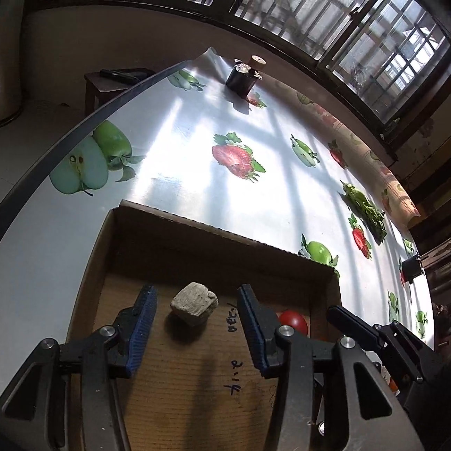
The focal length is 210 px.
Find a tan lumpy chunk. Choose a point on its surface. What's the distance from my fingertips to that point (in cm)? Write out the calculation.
Where the fingertips would meet: at (196, 289), depth: about 13.1 cm
Tan lumpy chunk: at (195, 303), depth: about 12.8 cm
Forward = object depth - fingertip depth = 12.8 - 13.1 = -0.3 cm
Right of the fingertips: about -0.1 cm
Down from the fingertips: about 0.9 cm
Distance = sqrt(forward^2 + right^2 + down^2) = sqrt((-0.3)^2 + (-0.1)^2 + 0.9^2) = 1.0 cm
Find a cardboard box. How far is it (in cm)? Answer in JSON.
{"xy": [136, 243], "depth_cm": 15.3}
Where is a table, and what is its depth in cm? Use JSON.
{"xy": [184, 145], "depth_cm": 23.3}
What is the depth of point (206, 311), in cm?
13.1
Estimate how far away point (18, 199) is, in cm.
11.7
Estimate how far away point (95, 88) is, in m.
0.671
